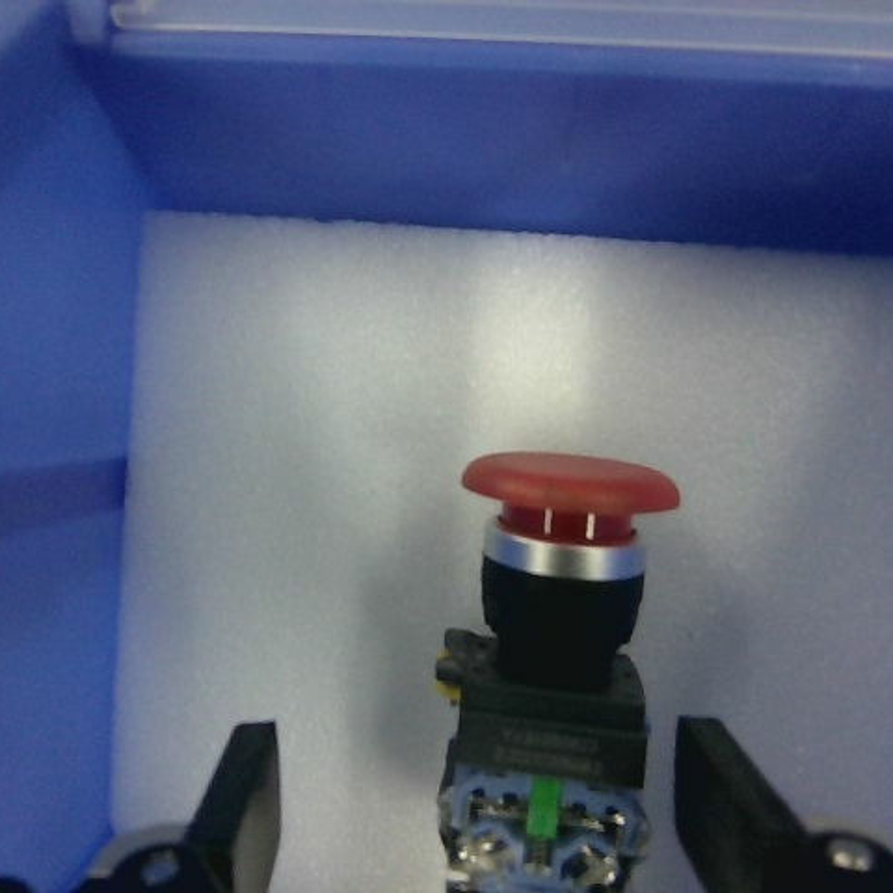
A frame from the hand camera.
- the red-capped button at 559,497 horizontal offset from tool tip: right: 13 mm
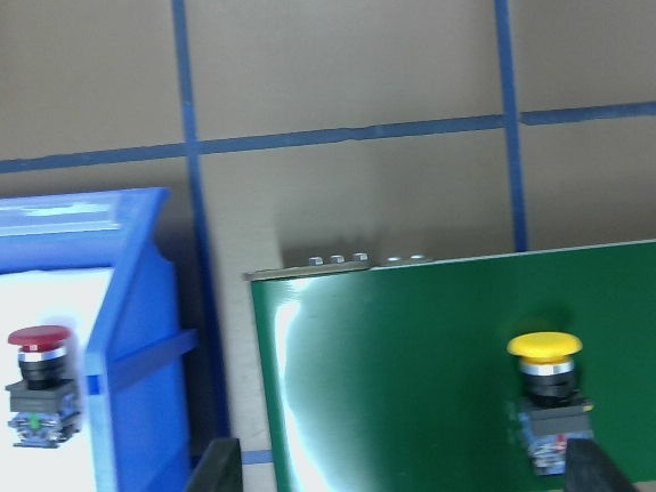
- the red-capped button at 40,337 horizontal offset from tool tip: left: 227 mm
